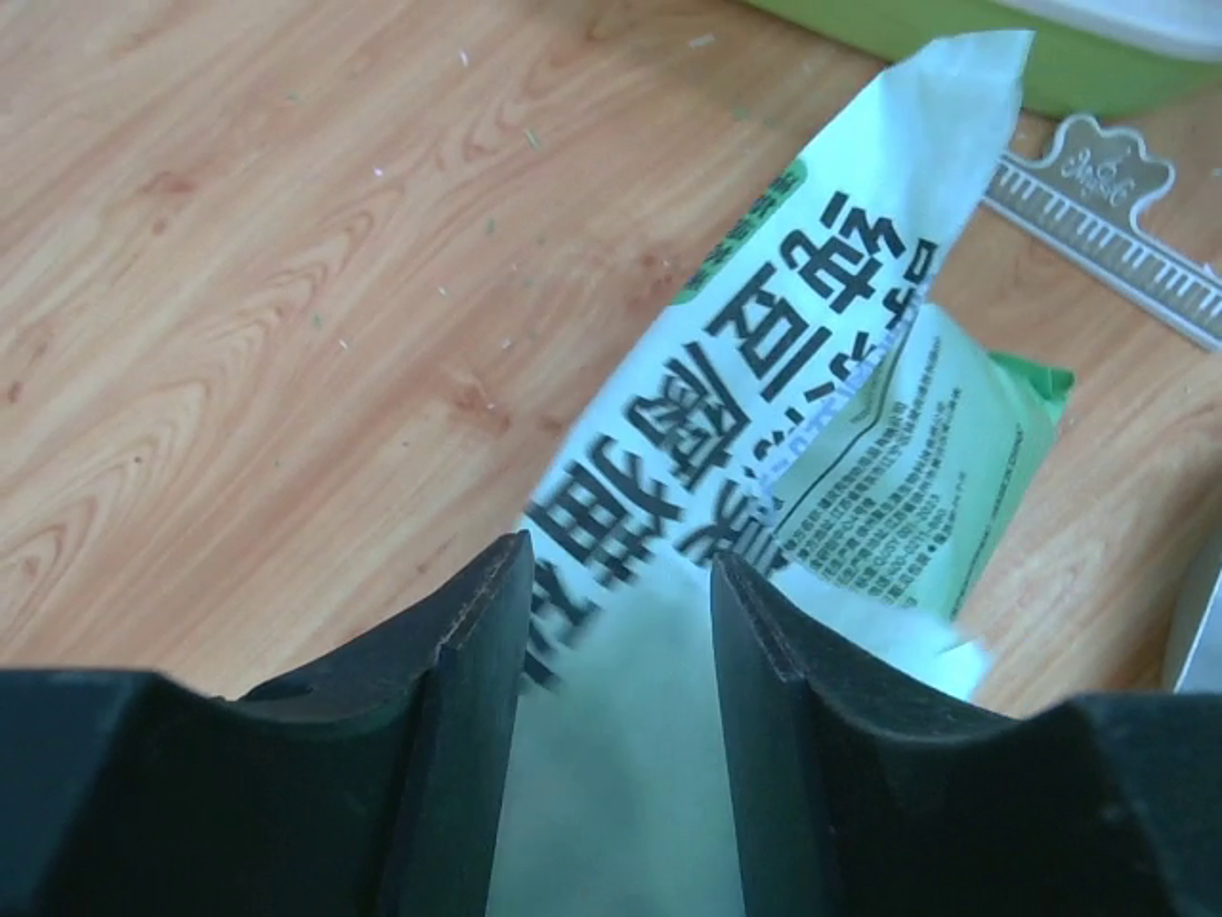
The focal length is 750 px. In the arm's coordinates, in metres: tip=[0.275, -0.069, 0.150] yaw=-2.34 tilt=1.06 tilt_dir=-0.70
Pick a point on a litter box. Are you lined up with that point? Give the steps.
Litter box: pixel (1110, 58)
Where the gripper would land if it went straight down: (626, 561)
Offset right in the picture ≈ 0.148 m
Offset up in the picture ≈ 0.172 m
Picture right, in the arm's axes = (cos(yaw), sin(yaw)) = (cos(-2.34), sin(-2.34)) = (-0.696, -0.718)
Picture up, in the arm's axes = (-sin(yaw), cos(yaw)) = (0.718, -0.696)
Move = offset right × picture right + offset up × picture up = 0.148 × (-0.696, -0.718) + 0.172 × (0.718, -0.696) = (0.020, -0.226) m
Goal = tip + move = (0.275, -0.069) + (0.020, -0.226) = (0.295, -0.295) m
Length of the move = √(0.020² + (-0.226)²) = 0.227 m
Lined up (within 0.02 m)? 0.227 ≥ 0.02, so no
